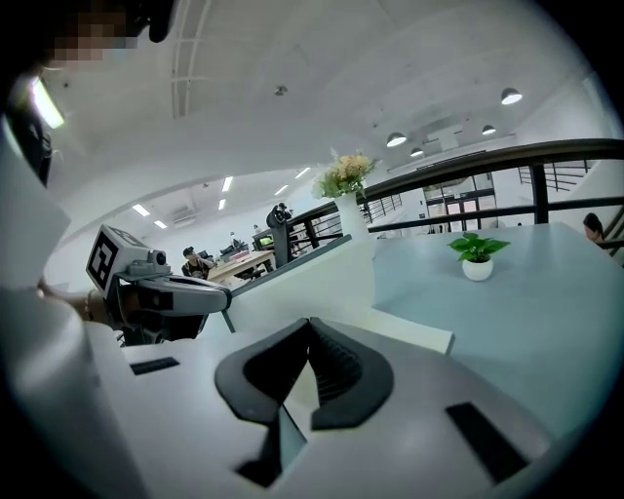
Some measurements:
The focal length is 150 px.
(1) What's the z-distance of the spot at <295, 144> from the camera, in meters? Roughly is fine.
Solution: 2.9
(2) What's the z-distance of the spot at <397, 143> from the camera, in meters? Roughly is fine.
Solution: 3.1
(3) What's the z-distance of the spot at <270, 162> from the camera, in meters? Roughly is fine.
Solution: 2.7
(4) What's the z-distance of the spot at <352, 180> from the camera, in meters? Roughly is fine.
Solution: 0.4
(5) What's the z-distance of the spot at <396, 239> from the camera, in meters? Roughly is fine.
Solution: 0.6
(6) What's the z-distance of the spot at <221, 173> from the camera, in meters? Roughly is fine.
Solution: 2.2
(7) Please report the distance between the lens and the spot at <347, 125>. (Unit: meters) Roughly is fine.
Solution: 3.2
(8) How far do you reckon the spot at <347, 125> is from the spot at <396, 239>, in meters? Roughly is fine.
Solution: 4.2
